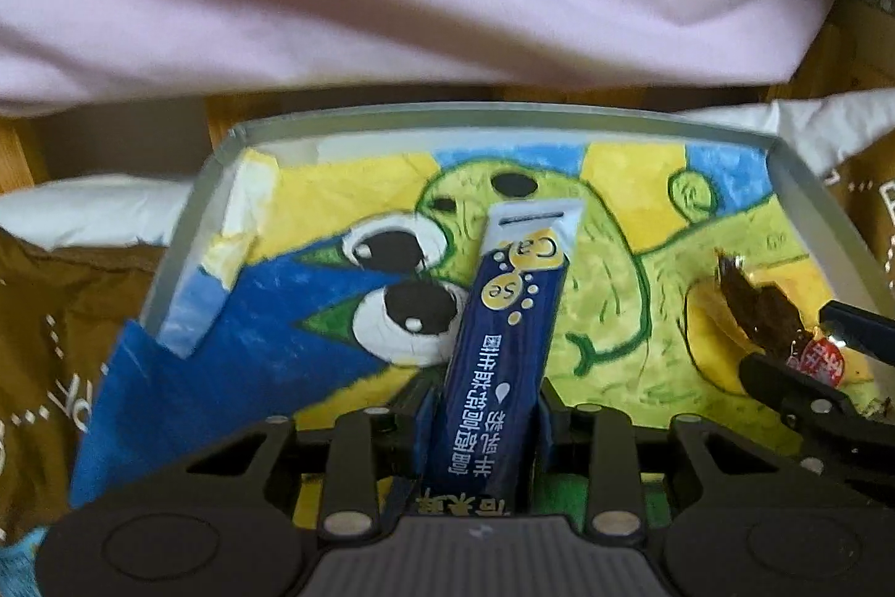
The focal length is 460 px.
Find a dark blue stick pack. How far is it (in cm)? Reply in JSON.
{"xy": [494, 376], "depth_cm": 13.7}
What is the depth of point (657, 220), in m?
0.238
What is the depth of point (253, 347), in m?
0.179
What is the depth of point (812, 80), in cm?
30.9
